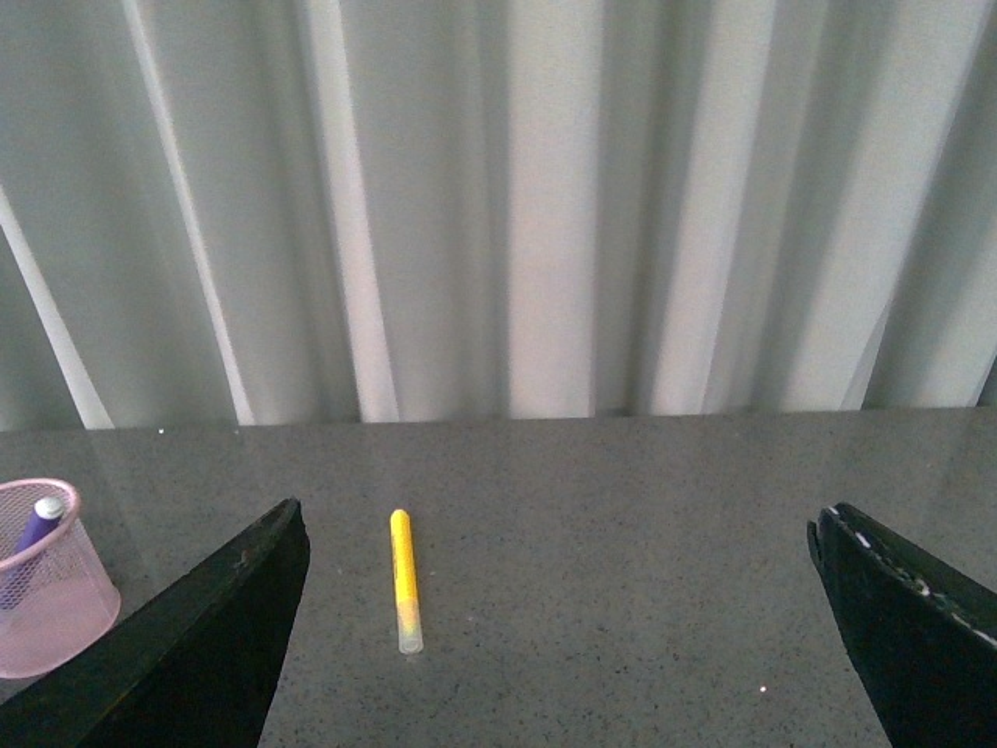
If you average the pixel positions of the yellow pen at x=407, y=592 and the purple pen at x=47, y=515, is the result to the left or right of the purple pen at x=47, y=515?
Answer:
right
If this photo were mirrored top-to-bottom, would the yellow pen at x=407, y=592 appear on the right or left of the purple pen at x=47, y=515?
Answer:
right
